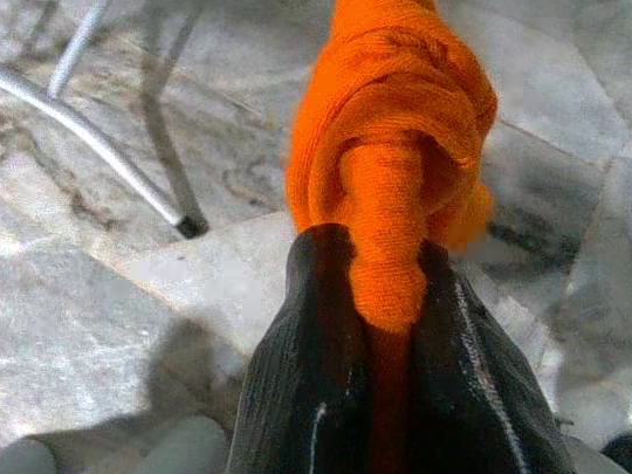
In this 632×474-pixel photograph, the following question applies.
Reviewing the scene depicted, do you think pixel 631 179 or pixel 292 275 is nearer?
pixel 292 275

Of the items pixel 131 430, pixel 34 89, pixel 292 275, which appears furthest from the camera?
pixel 131 430

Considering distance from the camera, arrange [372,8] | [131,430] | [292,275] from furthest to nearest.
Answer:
[131,430] → [372,8] → [292,275]

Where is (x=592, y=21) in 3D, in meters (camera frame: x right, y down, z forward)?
(0.409, -0.319, 0.662)

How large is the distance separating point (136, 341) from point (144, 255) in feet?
0.405

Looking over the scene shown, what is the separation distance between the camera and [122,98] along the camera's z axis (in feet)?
2.384

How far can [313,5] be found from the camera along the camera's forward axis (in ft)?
2.309

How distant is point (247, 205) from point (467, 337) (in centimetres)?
64.1

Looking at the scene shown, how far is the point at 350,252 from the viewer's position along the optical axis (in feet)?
0.241

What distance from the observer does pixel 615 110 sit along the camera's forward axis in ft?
2.113

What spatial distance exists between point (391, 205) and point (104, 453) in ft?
2.483

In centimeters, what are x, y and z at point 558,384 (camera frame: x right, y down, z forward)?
(32.4, 19.7, 61.3)

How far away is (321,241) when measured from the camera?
0.076 m

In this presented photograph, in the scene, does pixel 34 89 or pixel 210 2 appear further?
pixel 210 2

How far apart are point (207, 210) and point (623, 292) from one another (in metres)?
0.591

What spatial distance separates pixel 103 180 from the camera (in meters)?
0.719

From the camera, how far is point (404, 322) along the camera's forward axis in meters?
0.065

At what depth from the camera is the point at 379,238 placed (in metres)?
0.070

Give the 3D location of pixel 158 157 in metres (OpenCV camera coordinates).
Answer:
(-0.236, -0.119, 0.711)

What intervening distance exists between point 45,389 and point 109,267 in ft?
0.653

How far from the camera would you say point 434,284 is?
0.068 m

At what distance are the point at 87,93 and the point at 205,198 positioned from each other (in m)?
0.258

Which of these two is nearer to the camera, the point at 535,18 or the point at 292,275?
the point at 292,275
